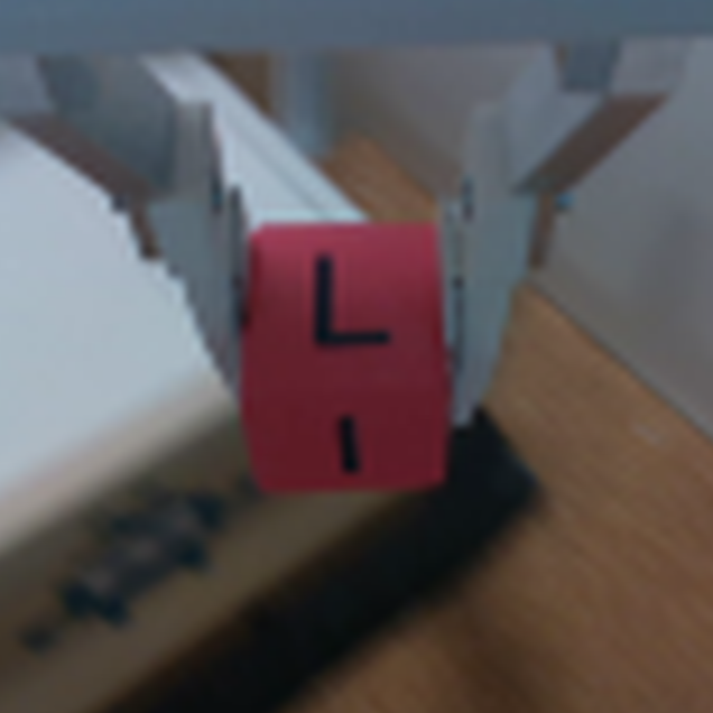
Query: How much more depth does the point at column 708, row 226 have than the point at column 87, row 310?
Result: 3.5 inches.
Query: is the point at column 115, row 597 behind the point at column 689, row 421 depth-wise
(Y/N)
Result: N.
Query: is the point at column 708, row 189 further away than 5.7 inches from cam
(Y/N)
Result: Y.
